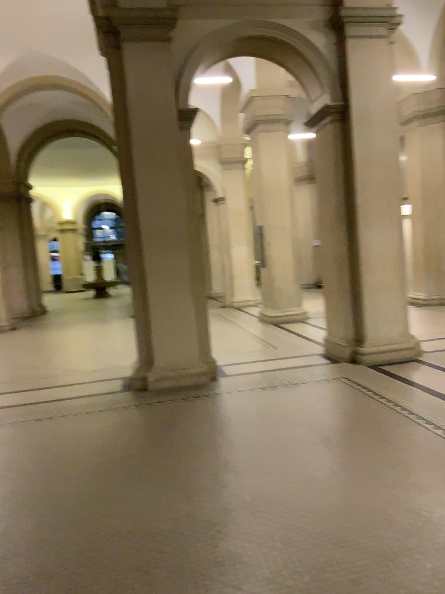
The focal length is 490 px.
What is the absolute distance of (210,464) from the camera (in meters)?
3.53

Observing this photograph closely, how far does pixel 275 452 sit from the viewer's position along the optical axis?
3.64m

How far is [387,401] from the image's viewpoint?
459 centimetres

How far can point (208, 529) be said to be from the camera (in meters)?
2.69

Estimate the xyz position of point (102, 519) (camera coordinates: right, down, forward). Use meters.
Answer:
(-0.69, 1.33, 2.87)

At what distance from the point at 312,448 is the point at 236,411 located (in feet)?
3.81

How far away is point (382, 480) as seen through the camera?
3.06m

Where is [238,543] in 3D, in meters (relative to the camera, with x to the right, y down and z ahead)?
(0.09, 1.29, 2.54)

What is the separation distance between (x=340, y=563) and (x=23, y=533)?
69.2 inches

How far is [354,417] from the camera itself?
167 inches

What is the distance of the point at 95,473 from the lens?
354 cm

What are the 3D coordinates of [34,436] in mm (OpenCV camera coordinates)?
(-1682, 1312, 4449)

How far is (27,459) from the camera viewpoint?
392 cm

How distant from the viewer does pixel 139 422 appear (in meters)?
4.58
